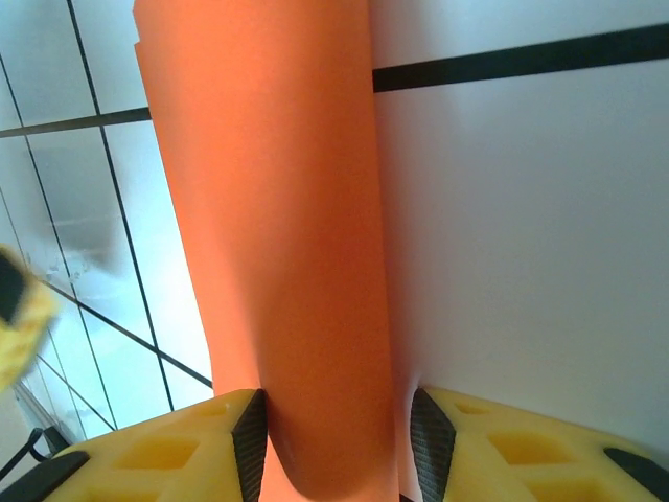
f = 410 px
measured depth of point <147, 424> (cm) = 7.3
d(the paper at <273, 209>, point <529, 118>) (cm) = 4.3
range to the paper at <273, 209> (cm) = 7.3
